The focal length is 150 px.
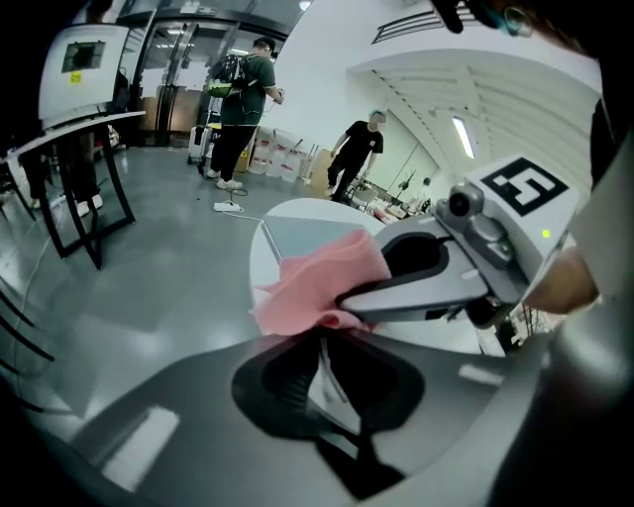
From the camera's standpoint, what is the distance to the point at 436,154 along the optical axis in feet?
12.654

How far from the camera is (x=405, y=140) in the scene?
11.139ft

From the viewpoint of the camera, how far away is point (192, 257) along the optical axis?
2.645ft

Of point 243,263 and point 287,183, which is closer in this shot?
point 243,263

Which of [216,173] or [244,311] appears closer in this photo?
[244,311]

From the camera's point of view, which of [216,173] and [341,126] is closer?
[216,173]

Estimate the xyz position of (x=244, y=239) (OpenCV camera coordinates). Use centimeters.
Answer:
(-60.9, -9.9, 112.3)

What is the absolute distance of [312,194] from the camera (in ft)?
8.481

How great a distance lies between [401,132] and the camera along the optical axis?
10.464 feet

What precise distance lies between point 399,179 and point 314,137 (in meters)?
3.299

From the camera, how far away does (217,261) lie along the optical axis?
0.879 metres

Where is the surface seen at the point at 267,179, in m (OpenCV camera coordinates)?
(-0.859, -1.185, 2.256)

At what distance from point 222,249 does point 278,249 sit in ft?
3.430

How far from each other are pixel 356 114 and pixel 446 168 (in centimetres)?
455.9

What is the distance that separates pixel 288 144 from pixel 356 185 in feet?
6.619

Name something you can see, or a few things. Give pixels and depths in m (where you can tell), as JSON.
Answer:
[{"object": "notebook", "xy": [307, 233], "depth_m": 0.203}, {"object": "cloth", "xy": [318, 281]}, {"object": "black table", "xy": [48, 220]}]

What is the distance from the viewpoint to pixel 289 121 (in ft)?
7.500

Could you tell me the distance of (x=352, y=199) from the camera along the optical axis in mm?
2859
